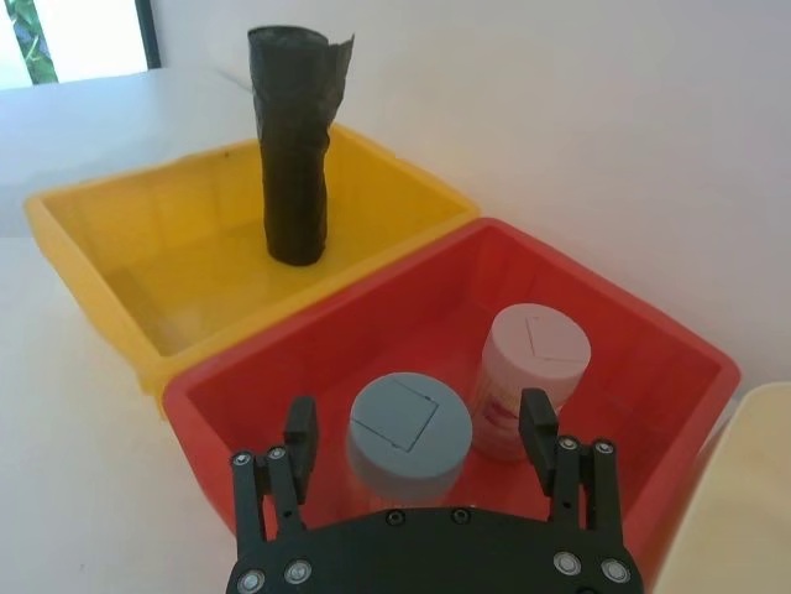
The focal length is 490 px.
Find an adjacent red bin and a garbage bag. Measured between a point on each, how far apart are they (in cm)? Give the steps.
Adjacent red bin: pixel (655, 389), depth: about 29.3 cm
Garbage bag: pixel (298, 68), depth: about 27.9 cm
Gap in the image plane: about 28.3 cm
Depth gap = 29.3 - 27.9 = 1.4 cm
Straight-line distance = sqrt(gap in the image plane^2 + depth gap^2) = sqrt(28.3^2 + 1.4^2) = 28.3 cm
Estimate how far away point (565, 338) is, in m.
0.242
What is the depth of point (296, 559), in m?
0.102
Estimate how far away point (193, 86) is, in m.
0.615
